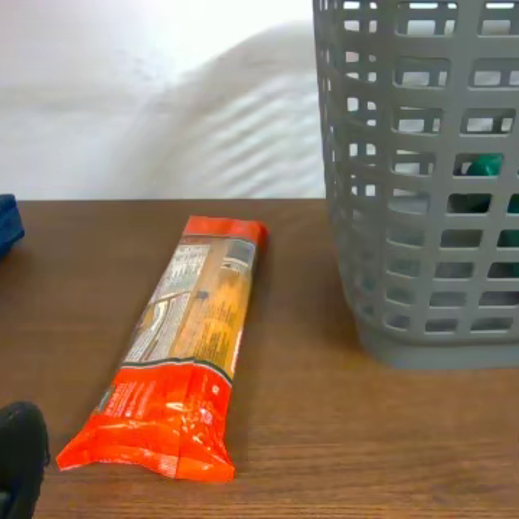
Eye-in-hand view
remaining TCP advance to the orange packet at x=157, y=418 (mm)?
128mm
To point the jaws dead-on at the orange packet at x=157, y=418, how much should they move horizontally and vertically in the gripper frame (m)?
left 0.077m and down 0.125m
